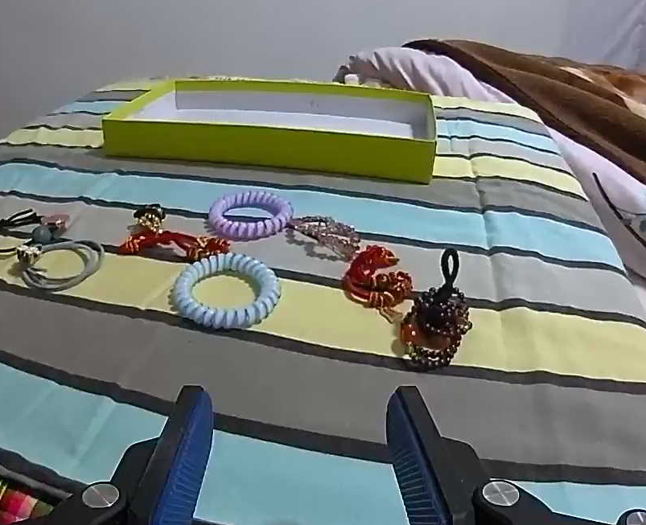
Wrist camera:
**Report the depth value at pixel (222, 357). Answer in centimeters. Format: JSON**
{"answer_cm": 20.9}

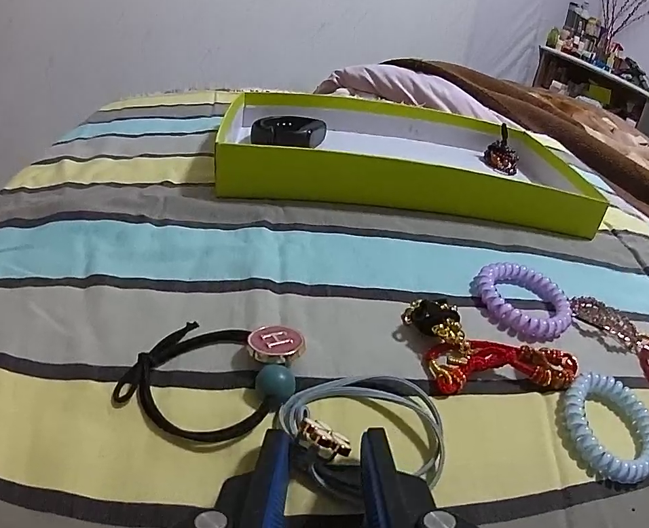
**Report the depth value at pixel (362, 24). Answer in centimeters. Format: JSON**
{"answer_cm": 136.9}

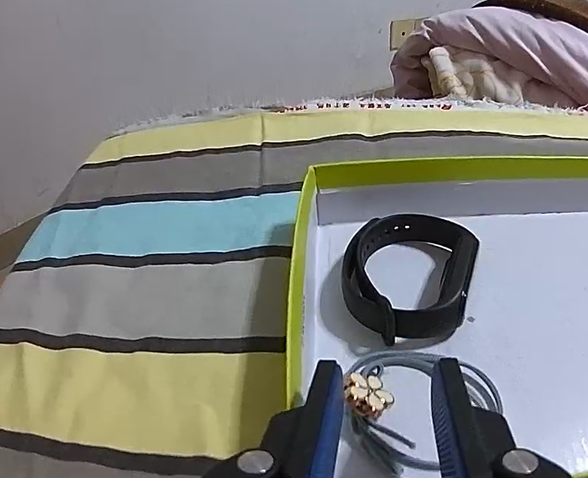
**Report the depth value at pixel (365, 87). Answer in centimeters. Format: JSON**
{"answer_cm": 131.6}

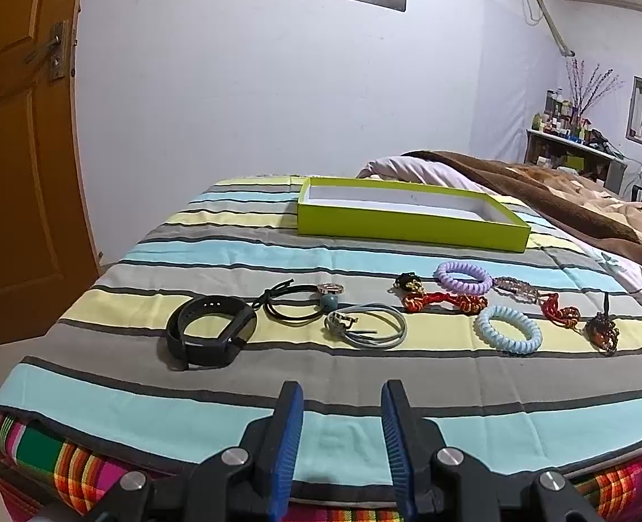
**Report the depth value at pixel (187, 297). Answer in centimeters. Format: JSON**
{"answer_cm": 25.8}

